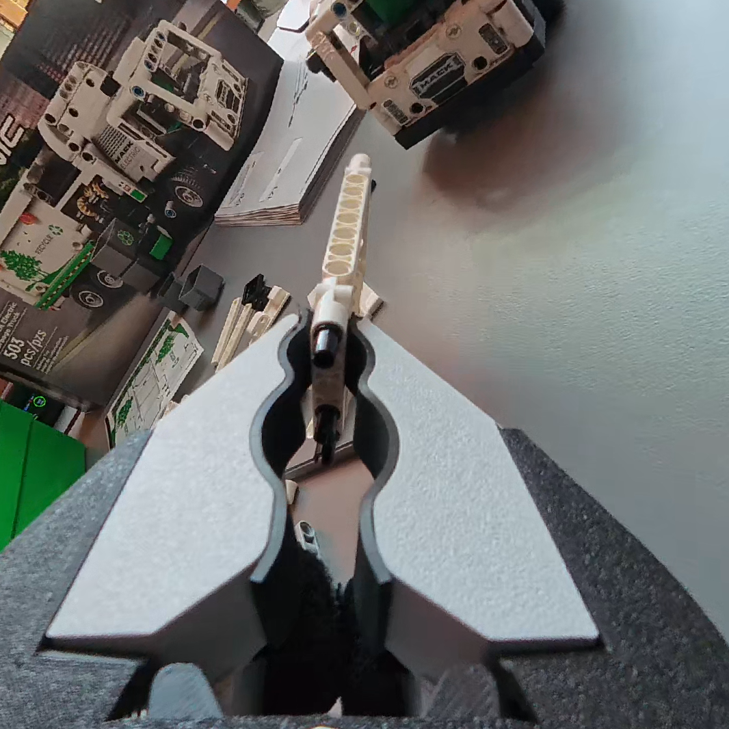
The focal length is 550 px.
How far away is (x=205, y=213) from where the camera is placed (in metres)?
0.49

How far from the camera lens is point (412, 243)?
0.24m

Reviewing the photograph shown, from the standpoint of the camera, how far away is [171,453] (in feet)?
0.29

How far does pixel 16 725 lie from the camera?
0.172 feet

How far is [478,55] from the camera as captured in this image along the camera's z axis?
8.48 inches

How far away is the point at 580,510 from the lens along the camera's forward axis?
3.25 inches

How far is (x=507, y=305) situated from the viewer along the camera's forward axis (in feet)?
0.59
